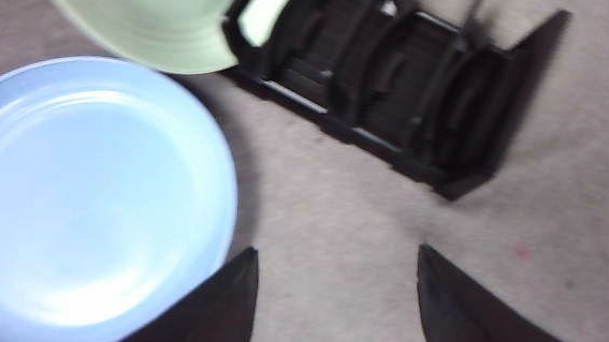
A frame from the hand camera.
Q1. What lateral offset separates the rack at pixel column 414, row 84 from the gripper's fingertips?
Options: right by 5.6 centimeters | left by 5.6 centimeters
A1. right by 5.6 centimeters

Q2. remaining TCP advance to the rack at pixel column 414, row 84?
Options: 11.8 centimeters | 24.2 centimeters
A2. 24.2 centimeters

